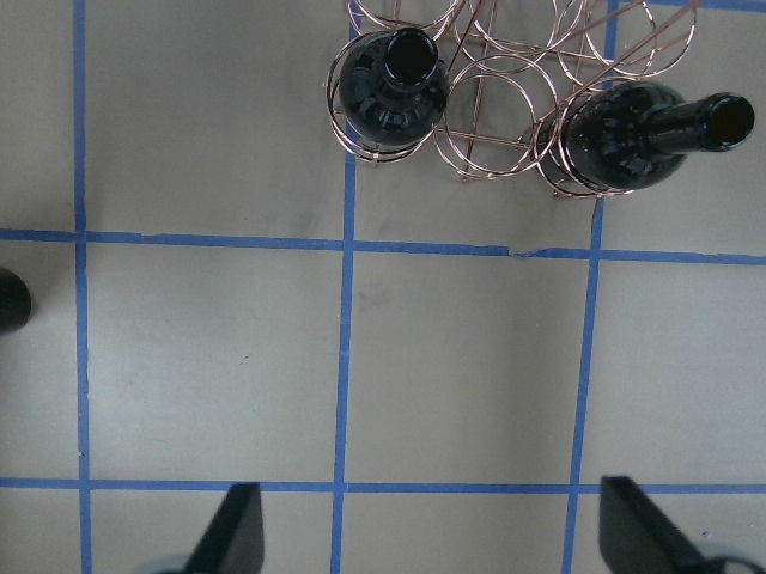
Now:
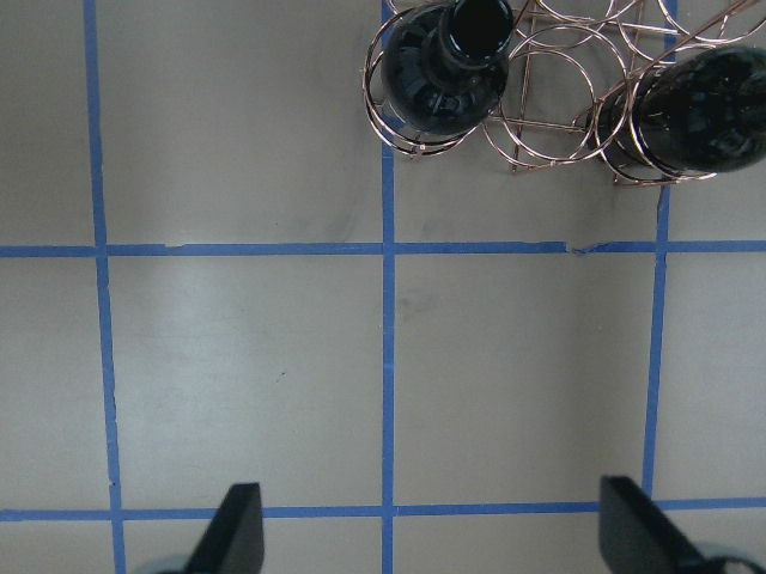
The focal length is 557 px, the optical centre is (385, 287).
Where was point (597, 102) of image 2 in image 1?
[537, 122]
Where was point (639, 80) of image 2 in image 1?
[568, 106]
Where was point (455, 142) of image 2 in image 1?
[409, 152]
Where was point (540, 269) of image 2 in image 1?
[485, 270]
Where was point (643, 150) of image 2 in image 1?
[570, 167]
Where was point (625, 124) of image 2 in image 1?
[554, 144]
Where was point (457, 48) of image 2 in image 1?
[392, 76]
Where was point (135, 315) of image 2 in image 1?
[110, 297]
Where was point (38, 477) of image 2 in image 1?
[11, 447]
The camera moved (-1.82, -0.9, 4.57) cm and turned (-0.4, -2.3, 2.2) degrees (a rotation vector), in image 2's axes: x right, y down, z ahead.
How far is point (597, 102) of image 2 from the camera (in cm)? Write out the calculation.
In image 1: (537, 122)
Lens distortion: small
Without the rotation = (537, 122) rotated by (0.4, 2.3, -2.2) degrees = (555, 110)
Disparity in x = 555 - 597 = -42 px
Pixels from centre = 555 - 385 = 170 px
Depth = (focal length * move right - pixels from centre * move ahead) / disparity = (557 * (-1.82) - 170 * 4.57) / (-42) = (-1013.74 - 776.9) / (-42) = -1790.64 / (-42) = 42.6 cm
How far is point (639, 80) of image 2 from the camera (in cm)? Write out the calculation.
In image 1: (568, 106)
Lens distortion: small
Without the rotation = (568, 106) rotated by (0.4, 2.3, -2.2) degrees = (586, 92)
Disparity in x = 586 - 639 = -53 px
Pixels from centre = 586 - 385 = 201 px
Depth = (focal length * move right - pixels from centre * move ahead) / disparity = (557 * (-1.82) - 201 * 4.57) / (-53) = (-1013.74 - 918.57) / (-53) = -1932.31 / (-53) = 36.5 cm
